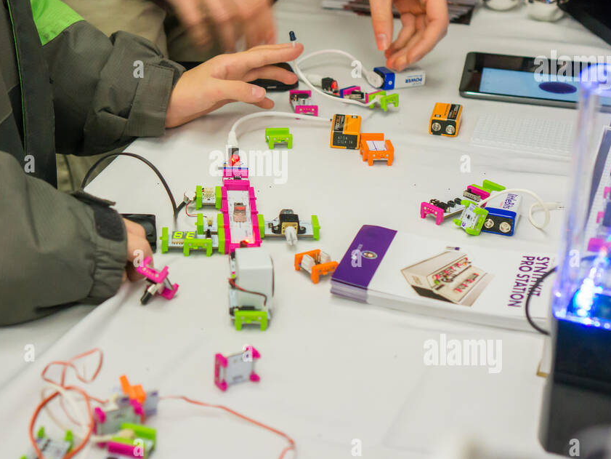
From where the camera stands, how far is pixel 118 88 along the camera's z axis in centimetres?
102

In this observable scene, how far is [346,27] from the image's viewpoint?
1.36 metres

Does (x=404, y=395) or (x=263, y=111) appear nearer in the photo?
(x=404, y=395)

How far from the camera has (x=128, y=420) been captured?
61 centimetres

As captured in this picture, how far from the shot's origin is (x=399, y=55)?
118 cm

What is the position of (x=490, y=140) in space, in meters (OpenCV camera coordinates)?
(0.24, -0.11, 1.03)

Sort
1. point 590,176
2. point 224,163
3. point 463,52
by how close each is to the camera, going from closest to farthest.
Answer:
point 590,176, point 224,163, point 463,52

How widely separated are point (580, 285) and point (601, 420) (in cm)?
10

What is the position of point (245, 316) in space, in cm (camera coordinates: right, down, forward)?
(-5, 8, 72)

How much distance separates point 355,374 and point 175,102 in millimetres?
495

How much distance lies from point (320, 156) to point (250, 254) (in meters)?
0.31

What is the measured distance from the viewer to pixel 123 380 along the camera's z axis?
64 cm

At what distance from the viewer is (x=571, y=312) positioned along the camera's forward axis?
0.59 m

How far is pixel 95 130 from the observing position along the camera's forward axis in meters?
1.04

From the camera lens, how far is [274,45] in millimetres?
1091

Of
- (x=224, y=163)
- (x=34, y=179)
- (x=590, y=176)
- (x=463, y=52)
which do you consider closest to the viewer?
(x=590, y=176)

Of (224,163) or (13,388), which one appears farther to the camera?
(224,163)

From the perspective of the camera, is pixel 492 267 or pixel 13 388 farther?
pixel 492 267

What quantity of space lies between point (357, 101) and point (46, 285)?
0.57 metres

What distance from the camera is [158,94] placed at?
3.33 ft

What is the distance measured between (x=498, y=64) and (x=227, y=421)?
2.61 feet

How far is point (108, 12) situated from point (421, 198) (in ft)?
2.21

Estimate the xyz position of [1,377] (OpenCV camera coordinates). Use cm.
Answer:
(-26, 13, 66)
